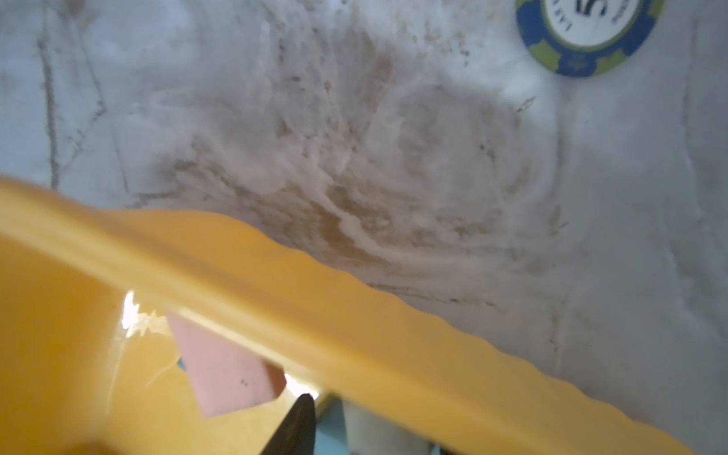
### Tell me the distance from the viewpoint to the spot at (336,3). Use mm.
Roughly 93mm.

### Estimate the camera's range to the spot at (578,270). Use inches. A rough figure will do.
Roughly 4in from the viewpoint.

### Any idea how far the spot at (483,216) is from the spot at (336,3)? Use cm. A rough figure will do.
My estimate is 8cm.

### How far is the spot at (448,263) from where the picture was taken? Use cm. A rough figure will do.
Roughly 10cm.

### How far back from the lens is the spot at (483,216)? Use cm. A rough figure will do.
Its depth is about 10cm.

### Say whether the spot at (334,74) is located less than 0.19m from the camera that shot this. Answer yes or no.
yes

